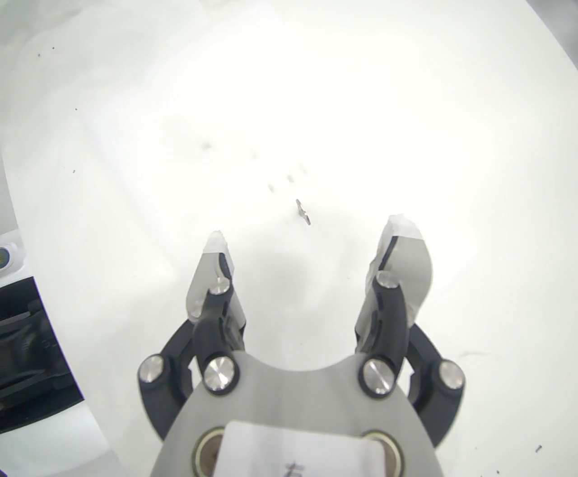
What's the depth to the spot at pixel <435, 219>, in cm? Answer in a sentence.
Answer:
The photo places the spot at pixel <435, 219> at a depth of 17.0 centimetres.
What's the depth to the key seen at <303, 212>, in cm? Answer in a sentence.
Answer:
The photo places the key seen at <303, 212> at a depth of 17.0 centimetres.
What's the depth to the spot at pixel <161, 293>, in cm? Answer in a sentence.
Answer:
The photo places the spot at pixel <161, 293> at a depth of 16.6 centimetres.
